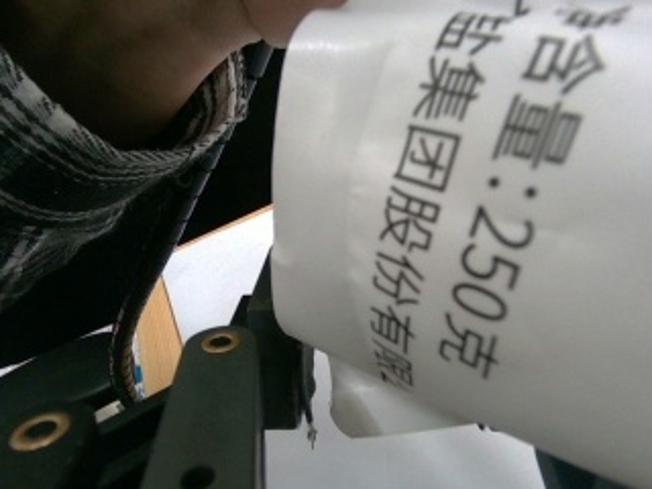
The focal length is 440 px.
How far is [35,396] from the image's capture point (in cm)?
37.2

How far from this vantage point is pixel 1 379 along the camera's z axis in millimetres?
395

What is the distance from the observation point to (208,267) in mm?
379

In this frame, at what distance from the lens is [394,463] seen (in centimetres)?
20.4

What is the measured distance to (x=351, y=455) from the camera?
0.694ft

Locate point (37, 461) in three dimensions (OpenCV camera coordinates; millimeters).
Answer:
(-38, 29, 60)

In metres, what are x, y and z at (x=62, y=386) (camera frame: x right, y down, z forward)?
(-0.221, 0.119, 0.376)

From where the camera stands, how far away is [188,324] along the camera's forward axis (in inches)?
12.89

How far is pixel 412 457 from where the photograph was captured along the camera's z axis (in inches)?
8.03

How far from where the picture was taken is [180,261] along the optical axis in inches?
15.76

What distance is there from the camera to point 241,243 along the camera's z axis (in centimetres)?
39.7

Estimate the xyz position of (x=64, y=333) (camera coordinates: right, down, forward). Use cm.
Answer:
(-25.2, 8.6, 43.2)
